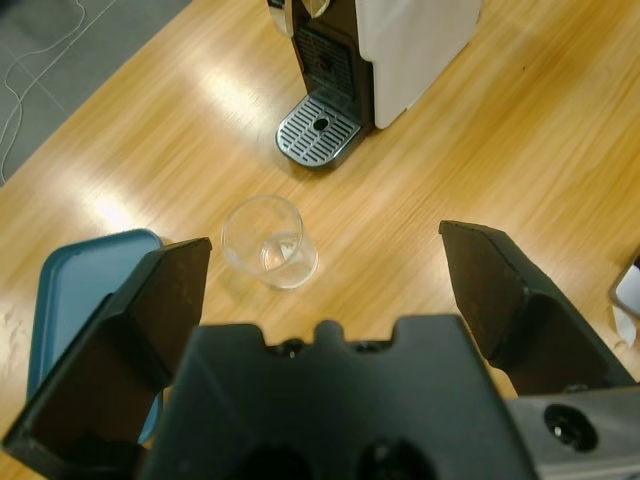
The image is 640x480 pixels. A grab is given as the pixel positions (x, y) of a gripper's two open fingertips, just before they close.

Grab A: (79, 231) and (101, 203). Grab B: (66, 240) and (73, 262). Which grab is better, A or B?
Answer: B

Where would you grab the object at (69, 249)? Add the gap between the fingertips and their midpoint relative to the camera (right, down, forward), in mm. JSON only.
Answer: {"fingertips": [[36, 275], [59, 306]], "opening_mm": 66, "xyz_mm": [-351, 39, 368]}

